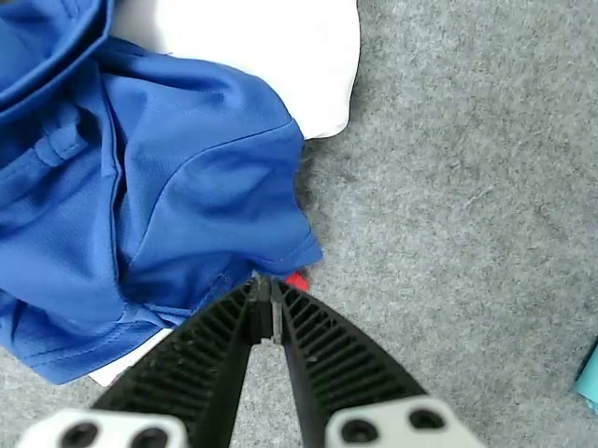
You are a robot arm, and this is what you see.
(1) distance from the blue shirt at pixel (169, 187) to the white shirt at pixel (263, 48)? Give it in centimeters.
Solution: 7.5 centimetres
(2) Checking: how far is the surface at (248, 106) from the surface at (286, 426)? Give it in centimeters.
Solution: 21.7 centimetres
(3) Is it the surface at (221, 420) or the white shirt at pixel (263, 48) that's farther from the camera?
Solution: The white shirt at pixel (263, 48)
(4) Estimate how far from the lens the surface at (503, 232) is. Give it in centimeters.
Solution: 25.6 centimetres
